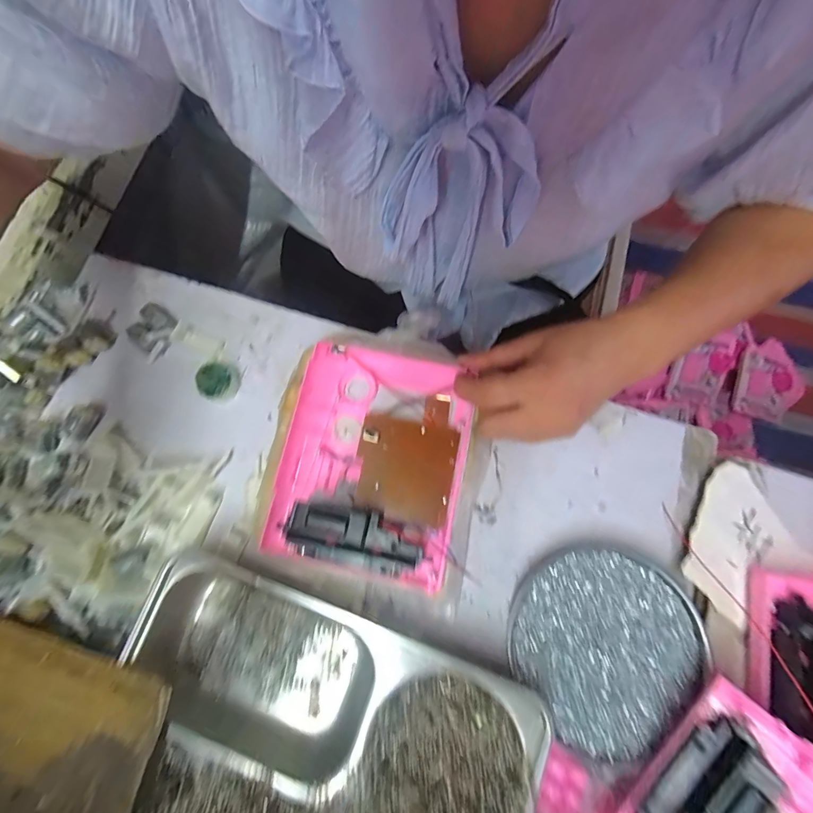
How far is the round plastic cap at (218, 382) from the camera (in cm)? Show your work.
Endpoints: (194, 379), (241, 379)
Actual size ~ 4.1 cm
Apparent size = 241 - 194 = 47 px
Focal length ~ 390 px
Distance = focal length * actual size / apparent size = 390 * 4.1 / 47 = 34.0 cm
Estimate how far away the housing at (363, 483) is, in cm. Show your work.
Endpoints: (394, 350), (341, 568)
Actual size ~ 16.9 cm
Apparent size = sqrt((394 - 341)**2 + (568 - 350)**2) = 224 px
Distance = focal length * actual size / apparent size = 390 * 16.9 / 224 = 29.4 cm
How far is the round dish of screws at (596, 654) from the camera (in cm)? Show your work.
Endpoints: (608, 542), (608, 766)
Actual size ~ 16.1 cm
Apparent size = 766 - 542 = 224 px
Distance = focal length * actual size / apparent size = 390 * 16.1 / 224 = 28.0 cm
